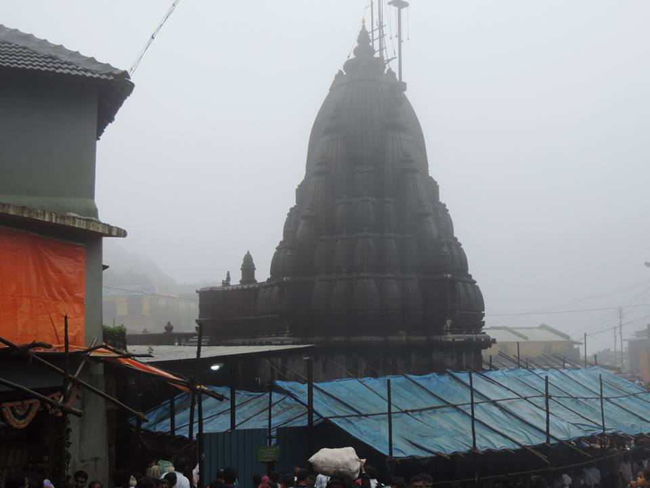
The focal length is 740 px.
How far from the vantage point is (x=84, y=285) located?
14898 mm

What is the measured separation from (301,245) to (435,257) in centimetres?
522

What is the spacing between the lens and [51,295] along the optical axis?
560 inches

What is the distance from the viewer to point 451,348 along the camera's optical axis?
2809cm

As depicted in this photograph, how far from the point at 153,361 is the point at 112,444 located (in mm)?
3032

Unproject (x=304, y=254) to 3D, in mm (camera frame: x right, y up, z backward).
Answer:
(-805, -409, -28828)

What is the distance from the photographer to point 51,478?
44.1 feet

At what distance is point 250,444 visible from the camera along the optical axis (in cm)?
1611

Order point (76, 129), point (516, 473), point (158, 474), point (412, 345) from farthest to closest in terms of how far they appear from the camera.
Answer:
point (412, 345) > point (516, 473) > point (76, 129) > point (158, 474)

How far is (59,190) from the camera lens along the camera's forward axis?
1536 centimetres

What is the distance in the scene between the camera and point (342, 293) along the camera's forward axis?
1077 inches

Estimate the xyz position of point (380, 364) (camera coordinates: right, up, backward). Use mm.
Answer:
(1987, -4326, -26625)

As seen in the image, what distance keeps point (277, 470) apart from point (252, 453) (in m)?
1.06

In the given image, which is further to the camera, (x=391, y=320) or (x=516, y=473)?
(x=391, y=320)

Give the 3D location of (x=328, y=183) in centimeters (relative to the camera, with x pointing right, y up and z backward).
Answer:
(12, 246, -2997)

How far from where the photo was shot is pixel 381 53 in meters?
35.5

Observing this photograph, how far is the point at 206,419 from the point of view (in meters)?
19.1

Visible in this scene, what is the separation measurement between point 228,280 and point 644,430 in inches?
748

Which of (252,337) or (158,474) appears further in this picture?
(252,337)

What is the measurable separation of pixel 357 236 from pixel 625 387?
12.3m

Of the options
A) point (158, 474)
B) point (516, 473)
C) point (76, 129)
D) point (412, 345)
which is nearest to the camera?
point (158, 474)

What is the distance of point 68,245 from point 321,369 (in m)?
13.1

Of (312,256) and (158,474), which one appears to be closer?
(158,474)
